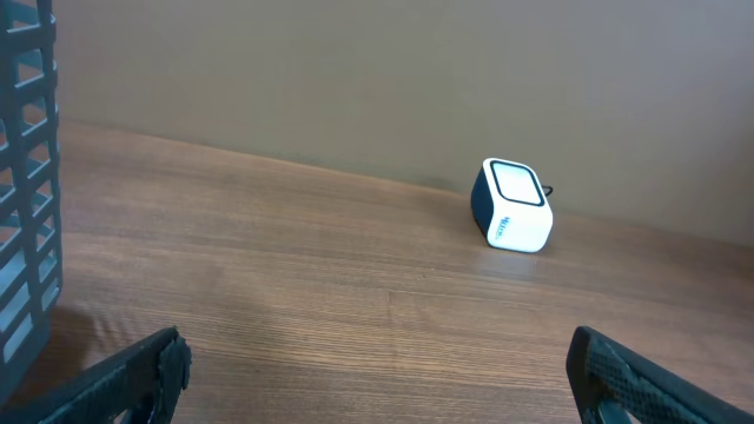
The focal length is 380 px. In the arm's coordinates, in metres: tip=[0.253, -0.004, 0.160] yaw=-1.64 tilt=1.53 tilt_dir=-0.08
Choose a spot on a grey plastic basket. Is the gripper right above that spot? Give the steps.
Grey plastic basket: pixel (30, 184)
Spot straight below the gripper: below the image
Gap right in the image: about -0.169 m
Gap up in the image: about 0.106 m
Image right, in the arm's axes = (cos(yaw), sin(yaw)) = (cos(-1.64), sin(-1.64)) = (-0.069, -0.998)
Image up, in the arm's axes = (-sin(yaw), cos(yaw)) = (0.998, -0.069)
Move = gap right * image right + gap up * image up = -0.169 * (-0.069, -0.998) + 0.106 * (0.998, -0.069) = (0.117, 0.161) m
Goal = tip + move = (0.253, -0.004) + (0.117, 0.161) = (0.370, 0.157) m
Length of the move = sqrt(0.117^2 + 0.161^2) = 0.199 m
Lined up (within 0.02 m)? 0.199 >= 0.02, so no
